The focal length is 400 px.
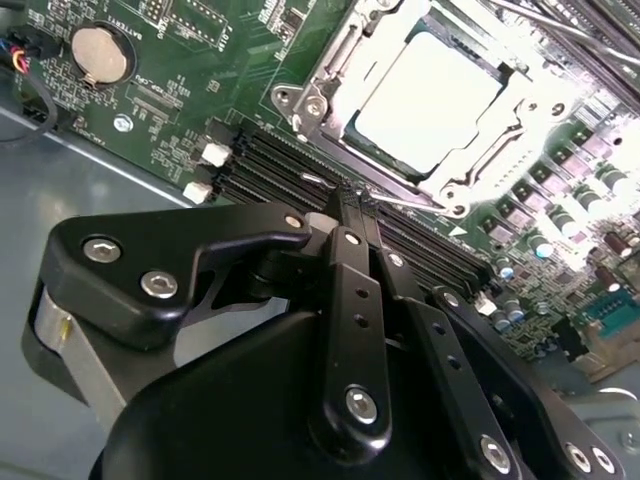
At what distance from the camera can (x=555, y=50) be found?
14.3cm

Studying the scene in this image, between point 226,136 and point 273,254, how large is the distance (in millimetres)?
68

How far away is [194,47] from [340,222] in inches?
3.44

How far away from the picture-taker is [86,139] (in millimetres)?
173

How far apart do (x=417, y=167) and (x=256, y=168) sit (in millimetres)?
69

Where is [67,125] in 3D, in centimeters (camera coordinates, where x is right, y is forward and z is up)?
(-10.5, 16.4, 4.7)

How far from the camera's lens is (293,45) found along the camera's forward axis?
0.147 metres

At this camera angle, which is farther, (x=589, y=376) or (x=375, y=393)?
(x=589, y=376)

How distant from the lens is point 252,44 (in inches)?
5.82

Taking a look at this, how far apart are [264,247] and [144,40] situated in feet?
0.342

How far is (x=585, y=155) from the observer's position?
0.533 ft

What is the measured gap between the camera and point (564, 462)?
0.241 ft

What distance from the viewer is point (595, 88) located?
0.151 metres

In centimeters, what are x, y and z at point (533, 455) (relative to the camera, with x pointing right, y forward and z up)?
(4.4, 8.0, -4.4)

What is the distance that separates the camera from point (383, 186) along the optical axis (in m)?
0.178

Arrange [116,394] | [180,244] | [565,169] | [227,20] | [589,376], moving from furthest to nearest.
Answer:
[589,376], [565,169], [227,20], [180,244], [116,394]

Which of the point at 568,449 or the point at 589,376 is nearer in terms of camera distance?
the point at 568,449

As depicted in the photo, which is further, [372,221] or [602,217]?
[602,217]

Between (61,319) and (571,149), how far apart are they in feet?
0.607

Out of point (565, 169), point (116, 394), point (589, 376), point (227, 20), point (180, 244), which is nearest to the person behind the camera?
point (116, 394)

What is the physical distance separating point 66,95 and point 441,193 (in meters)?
0.163

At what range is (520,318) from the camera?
22.2 cm

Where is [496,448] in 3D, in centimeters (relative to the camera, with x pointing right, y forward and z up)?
(3.0, 6.5, -3.5)
